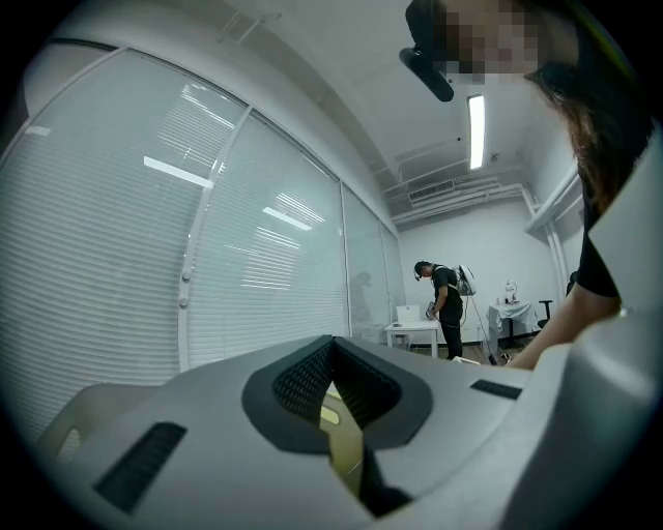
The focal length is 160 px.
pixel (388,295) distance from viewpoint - 212 cm
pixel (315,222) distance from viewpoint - 114 cm
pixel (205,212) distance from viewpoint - 55 cm
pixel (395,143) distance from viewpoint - 204 cm
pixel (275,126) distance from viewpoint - 94 cm
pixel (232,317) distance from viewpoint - 58 cm
